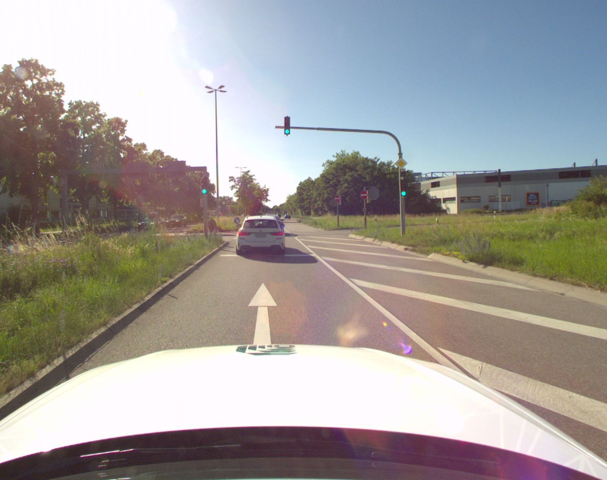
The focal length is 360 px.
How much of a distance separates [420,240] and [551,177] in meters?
64.9

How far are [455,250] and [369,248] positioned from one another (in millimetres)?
4176

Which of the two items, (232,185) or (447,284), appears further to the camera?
(232,185)

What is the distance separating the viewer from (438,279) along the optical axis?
28.6 ft

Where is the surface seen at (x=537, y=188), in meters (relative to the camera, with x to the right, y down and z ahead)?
(40.81, -9.27, 68.76)

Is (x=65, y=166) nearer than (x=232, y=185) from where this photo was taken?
Yes

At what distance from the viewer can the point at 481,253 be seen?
10.9m

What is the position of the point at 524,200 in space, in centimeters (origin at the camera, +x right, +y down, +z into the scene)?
(3901, -732, 6969)

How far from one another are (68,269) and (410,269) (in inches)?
322

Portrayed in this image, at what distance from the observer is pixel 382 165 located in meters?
74.3

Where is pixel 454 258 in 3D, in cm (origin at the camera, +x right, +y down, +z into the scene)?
(451, 51, 1174)

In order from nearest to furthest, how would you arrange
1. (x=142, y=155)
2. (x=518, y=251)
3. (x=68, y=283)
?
1. (x=68, y=283)
2. (x=518, y=251)
3. (x=142, y=155)

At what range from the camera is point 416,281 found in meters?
8.46

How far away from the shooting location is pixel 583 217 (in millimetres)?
19546

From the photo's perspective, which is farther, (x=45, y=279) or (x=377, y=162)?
(x=377, y=162)

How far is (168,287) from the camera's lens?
6989 mm

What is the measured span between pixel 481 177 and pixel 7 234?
253 ft

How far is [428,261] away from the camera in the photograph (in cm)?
1186

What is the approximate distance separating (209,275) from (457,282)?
564 cm

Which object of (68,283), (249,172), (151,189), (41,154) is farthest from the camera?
(249,172)

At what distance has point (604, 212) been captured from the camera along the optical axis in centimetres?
1914

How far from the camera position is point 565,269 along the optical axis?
8.41 m

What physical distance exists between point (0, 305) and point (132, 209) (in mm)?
72885
